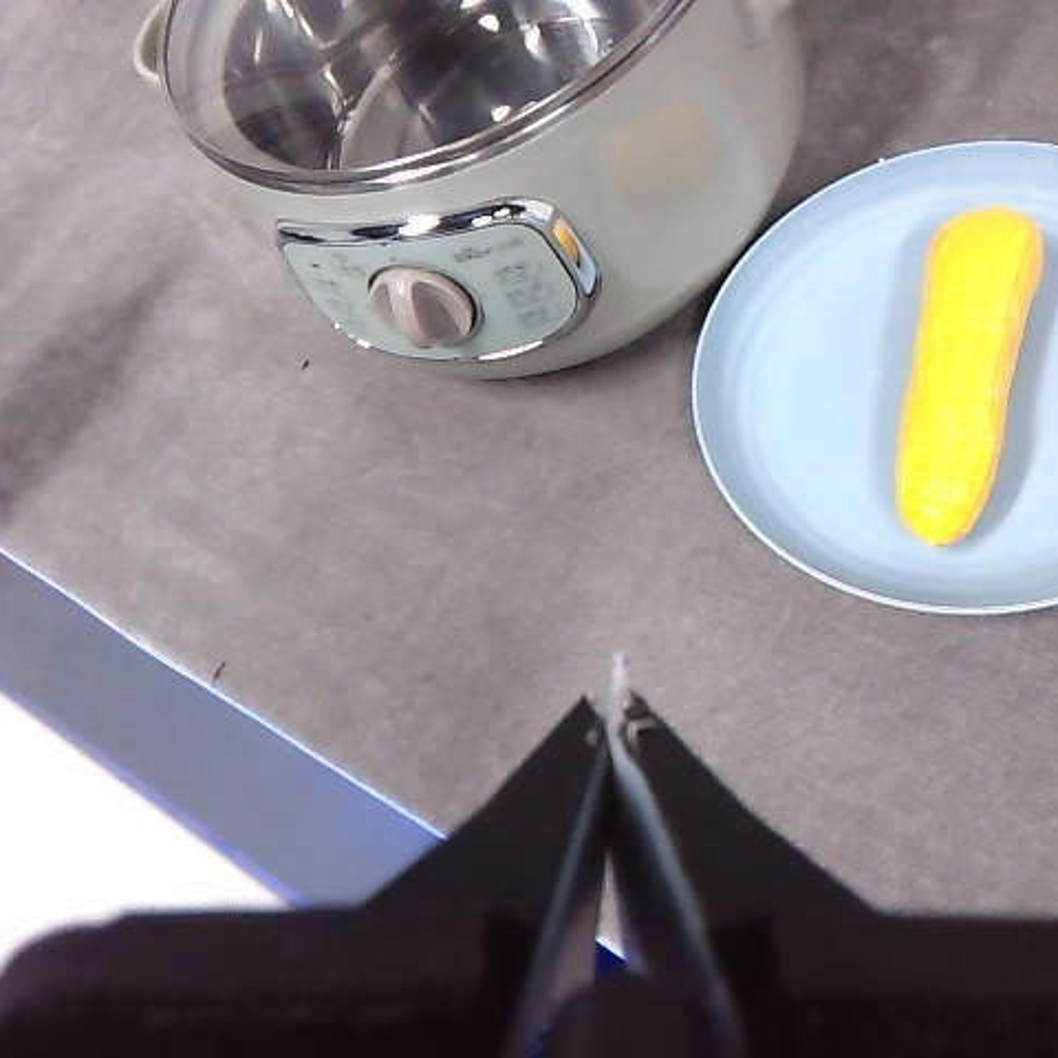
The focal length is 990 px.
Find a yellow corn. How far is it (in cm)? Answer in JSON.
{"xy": [988, 252], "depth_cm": 36.0}
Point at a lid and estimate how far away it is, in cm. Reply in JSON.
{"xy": [309, 93], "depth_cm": 43.3}
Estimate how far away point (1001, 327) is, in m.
0.35
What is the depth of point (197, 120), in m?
0.38
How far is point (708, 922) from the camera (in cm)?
7.6
